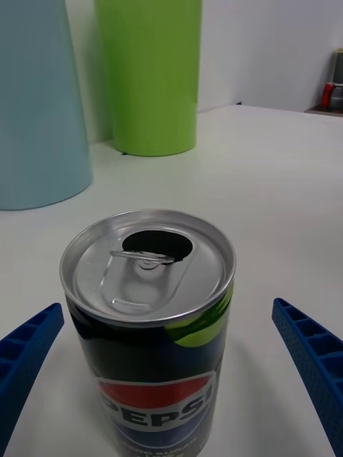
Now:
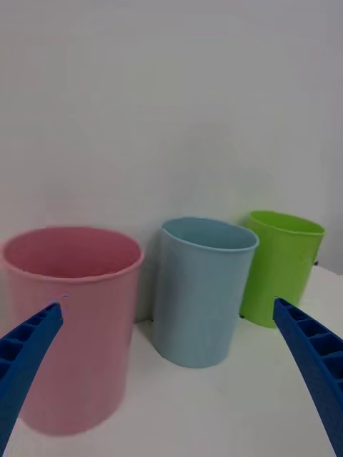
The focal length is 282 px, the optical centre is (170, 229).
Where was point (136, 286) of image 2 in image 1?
out of view
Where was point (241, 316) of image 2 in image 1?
[124, 154]
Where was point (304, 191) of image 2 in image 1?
out of view
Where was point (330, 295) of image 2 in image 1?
[246, 122]
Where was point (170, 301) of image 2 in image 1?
out of view
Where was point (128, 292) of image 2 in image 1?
out of view
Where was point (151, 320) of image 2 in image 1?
out of view
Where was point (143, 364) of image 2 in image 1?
out of view
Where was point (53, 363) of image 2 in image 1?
out of view
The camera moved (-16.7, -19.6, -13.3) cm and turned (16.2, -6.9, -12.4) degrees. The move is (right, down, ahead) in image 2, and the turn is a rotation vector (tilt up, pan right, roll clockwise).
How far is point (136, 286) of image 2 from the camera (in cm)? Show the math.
Same point in image 1: out of view, so can't triangulate
Estimated depth ≈ 34.9 cm
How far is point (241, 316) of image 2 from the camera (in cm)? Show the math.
Same point in image 1: (124, 154)
Lens distortion: small
Corrected for the turn = (124, 154) rotated by (-16.2, 6.9, 12.4) degrees = (167, 231)
Shift in y = 231 - 316 = -85 px
Pixels from centre = 231 - 229 = 2 px
Depth = (focal length · move down - pixels from centre · move ahead) / shift = (282 · (-19.6) - 2 · (-13.3)) / (-85) = (-5527.2 - (-26.6)) / (-85) = -5500.6 / (-85) = 64.7 cm
